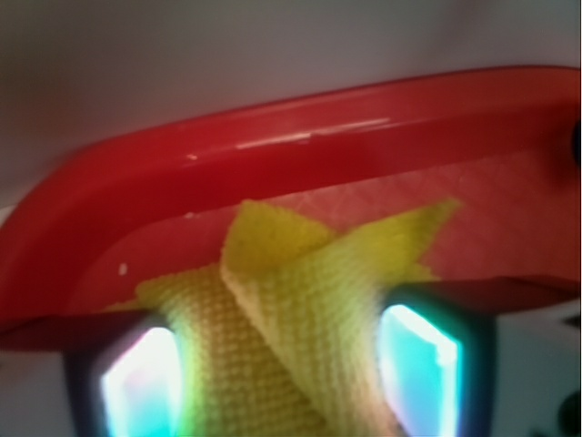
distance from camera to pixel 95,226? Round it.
8 centimetres.
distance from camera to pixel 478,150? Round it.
8 centimetres.
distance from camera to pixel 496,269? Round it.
8 centimetres.
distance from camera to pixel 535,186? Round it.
9 centimetres.
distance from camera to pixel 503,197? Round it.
9 centimetres.
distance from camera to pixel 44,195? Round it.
7 centimetres.
